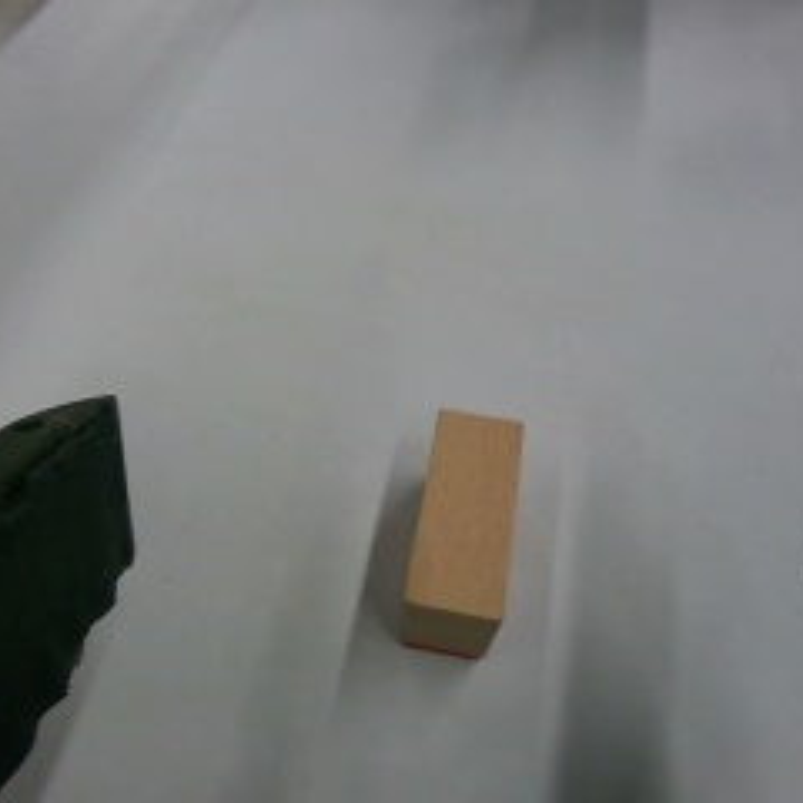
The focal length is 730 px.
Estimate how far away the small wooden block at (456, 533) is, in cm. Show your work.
Actual size ~ 1.5 cm
Opposite edges: (418, 528), (511, 541)
Size in the image = sqrt((511 - 418)**2 + (541 - 528)**2) = 94 px
Distance from the camera = focal length * actual size / size in the image = 730 * 1.5 / 94 = 11.6 cm
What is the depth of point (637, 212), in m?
0.196
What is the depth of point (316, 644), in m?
0.128
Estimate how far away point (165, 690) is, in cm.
12.2
